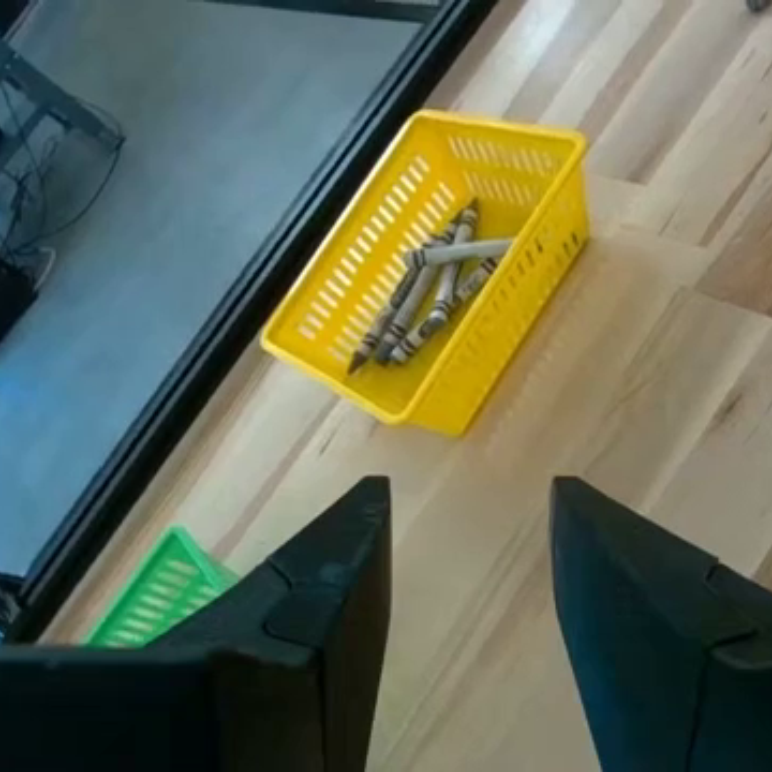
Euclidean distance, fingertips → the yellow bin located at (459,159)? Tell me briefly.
About 30.3 cm.

